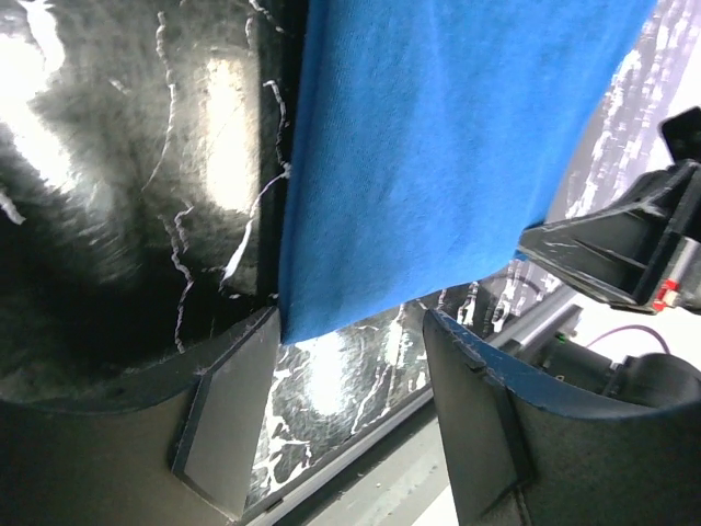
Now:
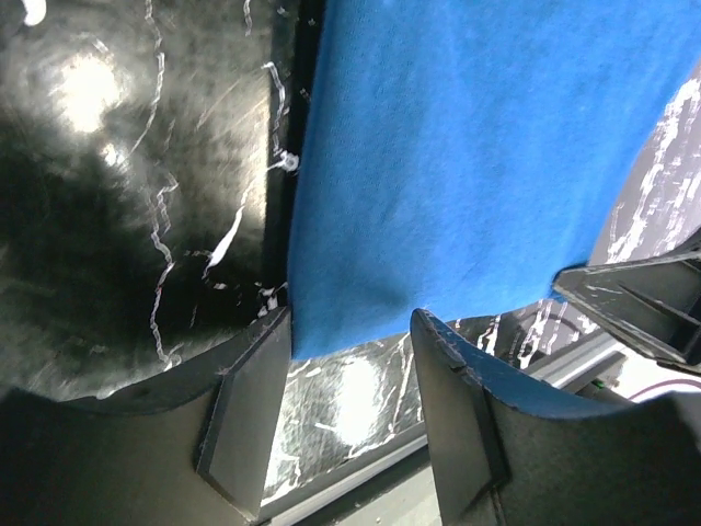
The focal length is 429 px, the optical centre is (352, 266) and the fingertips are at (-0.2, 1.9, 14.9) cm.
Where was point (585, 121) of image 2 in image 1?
[549, 90]
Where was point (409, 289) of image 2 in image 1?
[402, 265]
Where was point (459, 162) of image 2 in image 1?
[443, 139]
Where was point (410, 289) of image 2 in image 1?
[403, 265]
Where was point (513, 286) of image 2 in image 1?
[490, 253]
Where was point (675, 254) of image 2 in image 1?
[620, 206]
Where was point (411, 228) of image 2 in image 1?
[405, 206]
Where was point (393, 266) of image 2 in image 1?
[388, 244]
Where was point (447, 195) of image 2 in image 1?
[435, 172]
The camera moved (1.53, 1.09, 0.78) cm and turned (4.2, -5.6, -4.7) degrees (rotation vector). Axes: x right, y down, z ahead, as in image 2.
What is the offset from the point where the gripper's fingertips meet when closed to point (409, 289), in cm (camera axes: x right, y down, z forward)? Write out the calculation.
Same point in image 1: (402, 265)
Lens distortion: small
Without the rotation = (402, 265) rotated by (-4.2, 5.6, 4.7) degrees = (444, 303)
Parallax in x = 444 - 409 = 35 px
Pixels from centre = 444 - 352 = 92 px
Depth = (focal length * move right - pixels from centre * move ahead) / parallax = (429 * 1.53 - 92 * 0.78) / 35 = (656.37 - 71.76) / 35 = 584.61 / 35 = 16.7 cm
Right of the camera = (x - centre x) * depth / focal length = (409 - 352) * 16.7 / 429 = 2.2 cm
Down from the camera = (y - centre y) * depth / focal length = (289 - 266) * 16.7 / 429 = 0.9 cm
From the fingertips = (right, down, depth) - fingertips = (2.2, 0.9, 16.7) - (-0.2, 1.9, 14.9) = (2.4, -1.0, 1.8) cm
Between the fingers? no
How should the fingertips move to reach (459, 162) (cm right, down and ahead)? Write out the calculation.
Same point in image 1: (443, 139)
Lens distortion: small
Without the rotation = (443, 139) rotated by (-4.2, 5.6, 4.7) degrees = (495, 179)
Parallax in x = 495 - 459 = 36 px
Pixels from centre = 495 - 352 = 143 px
Depth = (focal length * move right - pixels from centre * move ahead) / parallax = (429 * 1.53 - 143 * 0.78) / 36 = (656.37 - 111.54) / 36 = 544.83 / 36 = 15.1 cm
Right of the camera = (x - centre x) * depth / focal length = (459 - 352) * 15.1 / 429 = 3.8 cm
Down from the camera = (y - centre y) * depth / focal length = (162 - 266) * 15.1 / 429 = -3.7 cm
From the fingertips = (right, down, depth) - fingertips = (3.8, -3.7, 15.1) - (-0.2, 1.9, 14.9) = (4.0, -5.6, 0.2) cm
Between the fingers? no
